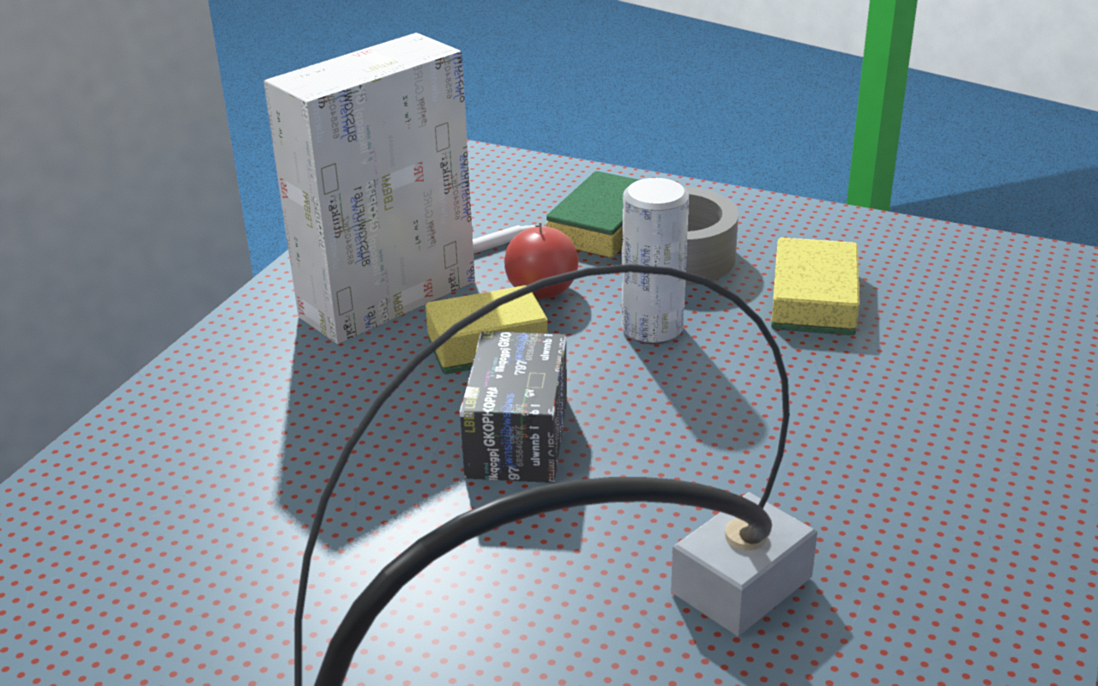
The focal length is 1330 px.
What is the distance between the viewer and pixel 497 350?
1011 mm

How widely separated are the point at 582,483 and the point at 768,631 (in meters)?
0.293

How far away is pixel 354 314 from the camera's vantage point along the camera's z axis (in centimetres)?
113.5

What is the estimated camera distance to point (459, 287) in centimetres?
120.9

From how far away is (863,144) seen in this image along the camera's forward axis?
2.470 m

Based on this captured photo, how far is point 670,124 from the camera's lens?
3.207 m

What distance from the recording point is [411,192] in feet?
3.686

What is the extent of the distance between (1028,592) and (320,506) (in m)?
0.498

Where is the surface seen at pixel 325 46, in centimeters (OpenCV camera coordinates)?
(-62.3, -82.6, 369.9)

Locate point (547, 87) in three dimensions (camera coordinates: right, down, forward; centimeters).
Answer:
(-0.3, -65.7, 341.7)

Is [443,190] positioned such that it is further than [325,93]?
Yes

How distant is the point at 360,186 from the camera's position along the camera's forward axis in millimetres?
1084

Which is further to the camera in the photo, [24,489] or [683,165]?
[683,165]

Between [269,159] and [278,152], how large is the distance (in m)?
2.071

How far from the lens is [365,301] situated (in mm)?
1138

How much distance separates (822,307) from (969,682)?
395 millimetres

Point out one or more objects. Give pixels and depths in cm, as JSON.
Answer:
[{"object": "can", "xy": [658, 246], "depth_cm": 107.1}, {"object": "sponge", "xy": [594, 213], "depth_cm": 126.3}]

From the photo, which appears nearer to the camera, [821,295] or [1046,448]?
[1046,448]
